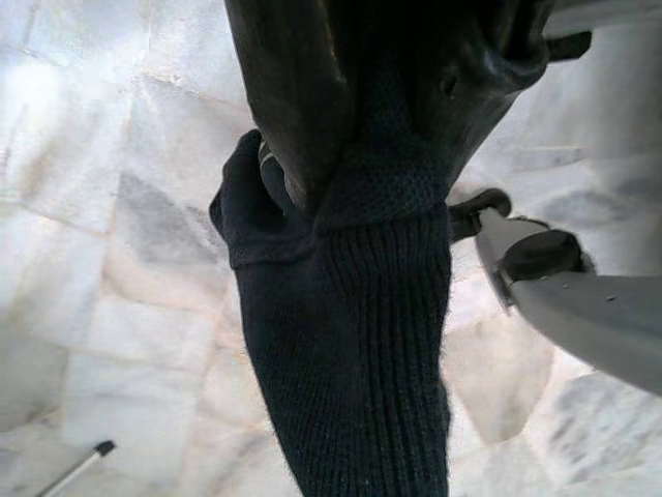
depth from camera for pixel column 60, row 122
Report lengths in m.
Answer: 0.69
What's the depth of pixel column 387, row 356 in this frame in m?
Answer: 0.06
For this image, is the camera closer to pixel column 292, row 373 or not, when compared with pixel column 67, row 239?
Answer: yes
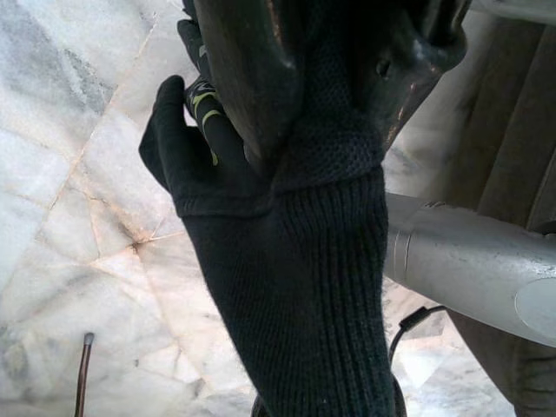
depth from camera for pixel column 224, row 396
Report lengths in m.
Answer: 1.27
What's the depth of pixel column 446, row 168 in this frame in m?
Answer: 0.90
For this image, is the camera closer to pixel column 189, row 286 or not, when compared with pixel column 448, row 96?
Answer: no
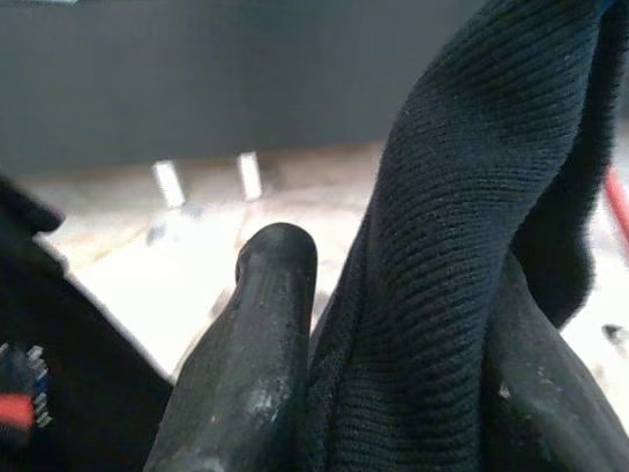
depth from camera for pixel column 519, row 160
Report lengths in m.
Answer: 0.06
What's the depth of pixel column 399, row 298 in this frame in m?
Answer: 0.06
For this image, is the camera closer to pixel column 396, row 387 or not, when compared with pixel column 203, row 245?
Answer: yes
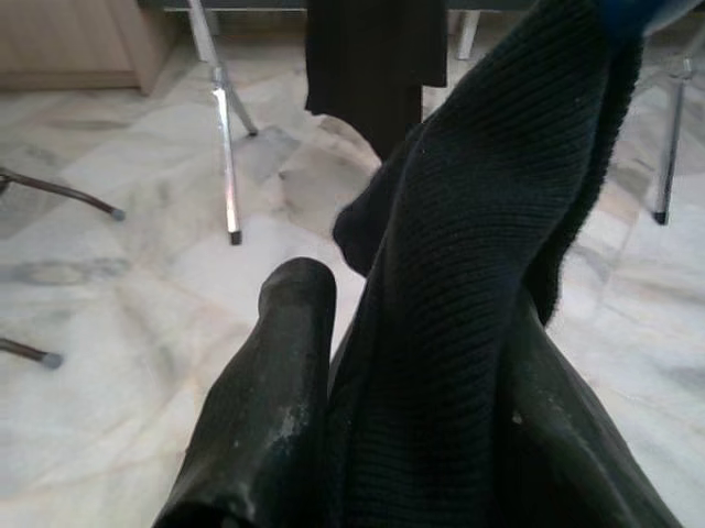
depth from camera for pixel column 53, row 209
Report lengths in m.
Answer: 1.05
What's the depth of pixel column 686, row 243 in this frame in m?
Answer: 1.02
For this image, is the camera closer to pixel column 436, row 501 or not, when compared with pixel column 659, row 235?
Answer: yes
